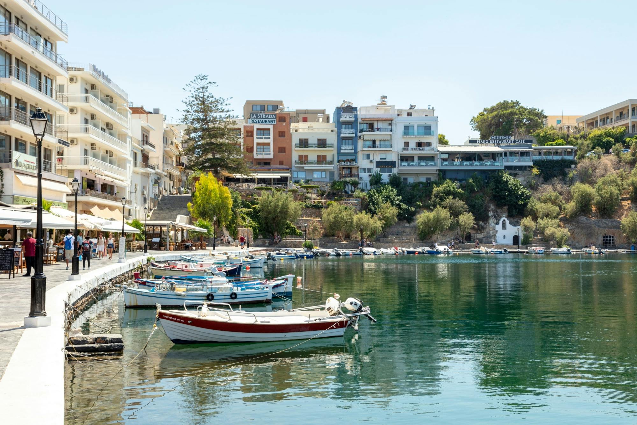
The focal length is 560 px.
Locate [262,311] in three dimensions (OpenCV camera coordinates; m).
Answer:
(-2.64, 4.63, 26.09)

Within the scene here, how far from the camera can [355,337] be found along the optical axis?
67.9 ft

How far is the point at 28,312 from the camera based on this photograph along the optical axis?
16000 mm

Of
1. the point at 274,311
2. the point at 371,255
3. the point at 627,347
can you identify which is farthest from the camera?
the point at 371,255

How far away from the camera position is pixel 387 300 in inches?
1197

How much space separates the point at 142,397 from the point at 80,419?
6.07 feet

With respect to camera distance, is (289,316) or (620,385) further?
(289,316)

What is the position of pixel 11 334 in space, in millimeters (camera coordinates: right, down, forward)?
(-7268, 2885, 13172)

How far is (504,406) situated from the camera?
13.1m

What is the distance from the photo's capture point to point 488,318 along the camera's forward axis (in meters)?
25.2

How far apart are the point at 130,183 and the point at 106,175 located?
24.3 ft

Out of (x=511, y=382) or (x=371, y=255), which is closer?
(x=511, y=382)

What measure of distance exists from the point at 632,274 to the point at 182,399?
44.5 meters

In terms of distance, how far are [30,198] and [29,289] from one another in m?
17.9

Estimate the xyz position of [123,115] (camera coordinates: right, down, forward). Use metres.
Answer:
(-22.43, -11.15, 63.94)

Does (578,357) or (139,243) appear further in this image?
(139,243)

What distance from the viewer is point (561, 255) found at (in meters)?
79.3

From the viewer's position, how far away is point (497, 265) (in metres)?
56.6

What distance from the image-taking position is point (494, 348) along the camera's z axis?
1898cm

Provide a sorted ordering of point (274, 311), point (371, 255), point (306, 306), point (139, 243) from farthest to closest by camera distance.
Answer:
1. point (371, 255)
2. point (139, 243)
3. point (306, 306)
4. point (274, 311)

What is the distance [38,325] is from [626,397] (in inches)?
578

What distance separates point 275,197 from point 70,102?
31719 mm

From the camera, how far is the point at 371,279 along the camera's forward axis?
1629 inches
